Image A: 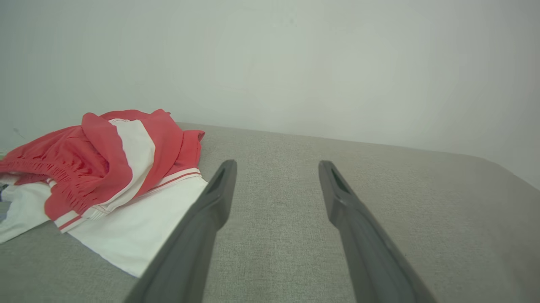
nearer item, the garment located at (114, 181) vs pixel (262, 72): garment located at (114, 181)
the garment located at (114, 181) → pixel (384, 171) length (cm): 43
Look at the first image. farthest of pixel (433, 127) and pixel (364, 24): pixel (433, 127)
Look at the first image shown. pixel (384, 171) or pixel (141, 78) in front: pixel (384, 171)
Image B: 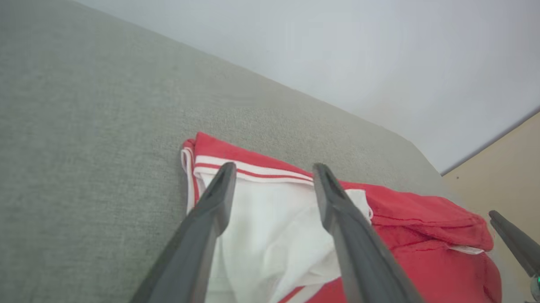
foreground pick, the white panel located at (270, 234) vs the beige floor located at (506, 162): white panel
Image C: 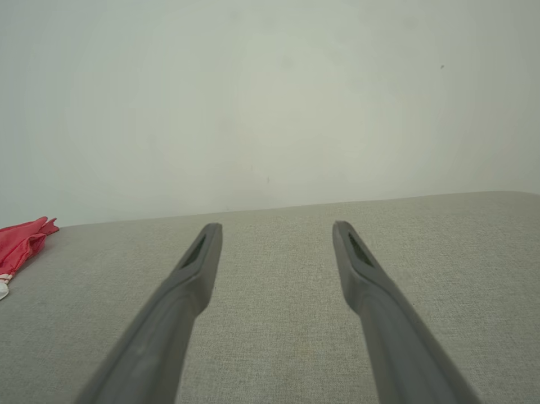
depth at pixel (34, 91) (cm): 70
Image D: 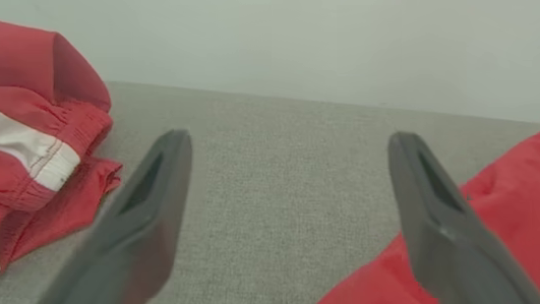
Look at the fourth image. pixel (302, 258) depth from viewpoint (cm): 28
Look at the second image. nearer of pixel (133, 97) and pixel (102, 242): pixel (102, 242)
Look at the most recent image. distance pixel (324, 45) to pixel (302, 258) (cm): 41
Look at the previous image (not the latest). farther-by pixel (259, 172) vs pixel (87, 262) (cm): 26
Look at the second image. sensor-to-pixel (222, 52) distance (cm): 52
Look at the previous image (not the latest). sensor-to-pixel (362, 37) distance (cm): 54
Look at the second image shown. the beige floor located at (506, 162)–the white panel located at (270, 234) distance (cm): 144
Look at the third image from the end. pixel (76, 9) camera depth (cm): 24
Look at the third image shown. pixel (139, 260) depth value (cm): 39
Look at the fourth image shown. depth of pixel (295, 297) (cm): 26
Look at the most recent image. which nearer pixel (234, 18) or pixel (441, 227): pixel (441, 227)
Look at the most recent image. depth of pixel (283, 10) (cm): 61
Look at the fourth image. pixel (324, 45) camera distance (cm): 63
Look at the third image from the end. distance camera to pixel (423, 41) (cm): 62
